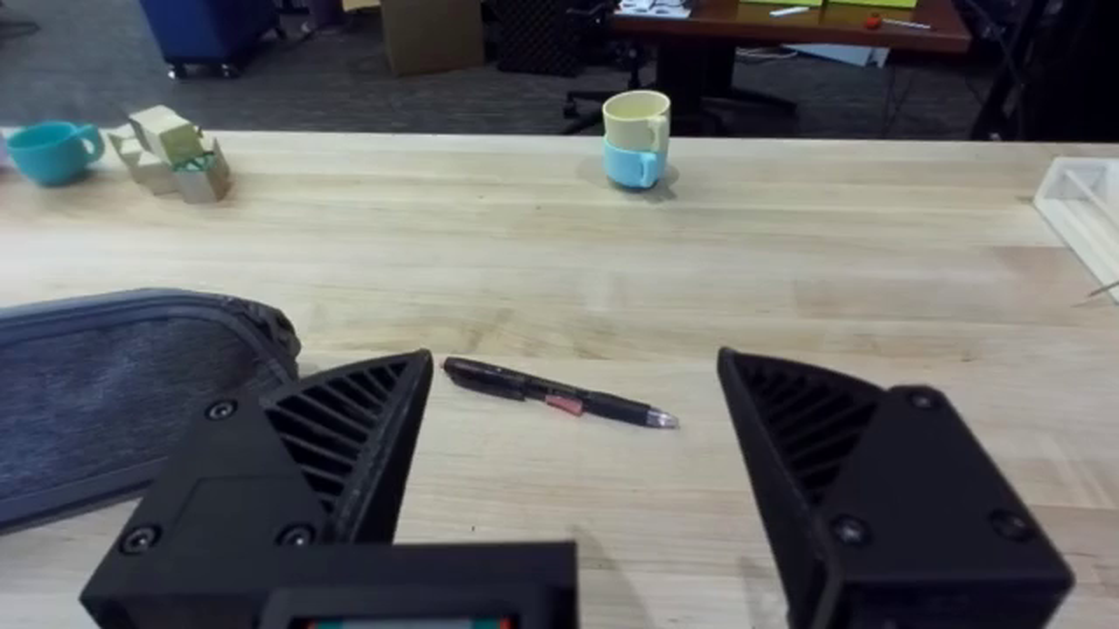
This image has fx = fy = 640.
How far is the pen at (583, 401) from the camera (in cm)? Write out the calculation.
Actual size ≈ 14.2 cm
Opposite edges: (444, 368), (676, 424)
Size in the image = √((676 − 444)² + (424 − 368)²) = 239 px
Depth = focal length × actual size ÷ size in the image = 640 × 14.2 ÷ 239 = 38.0 cm
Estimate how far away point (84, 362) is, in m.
0.303
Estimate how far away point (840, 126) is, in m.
2.460
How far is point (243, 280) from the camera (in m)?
0.469
